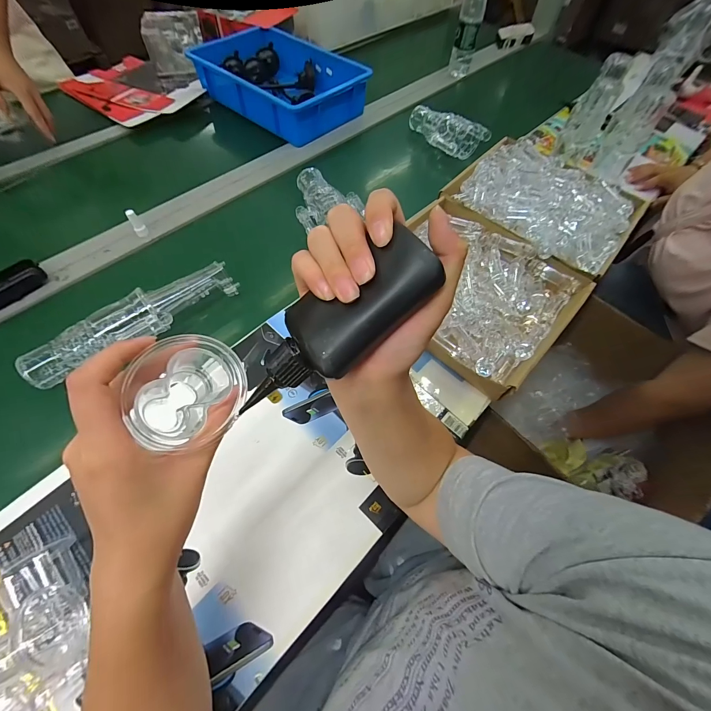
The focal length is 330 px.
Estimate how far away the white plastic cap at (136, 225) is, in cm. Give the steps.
Edges: (125, 210), (146, 236)
Physical span ≈ 6.3 cm
Span in pixels = √((146 - 125)² + (236 - 210)²) = 33 px
Depth = focal length × physical span / span in pixels = 330 × 6.3 / 33 = 63.0 cm
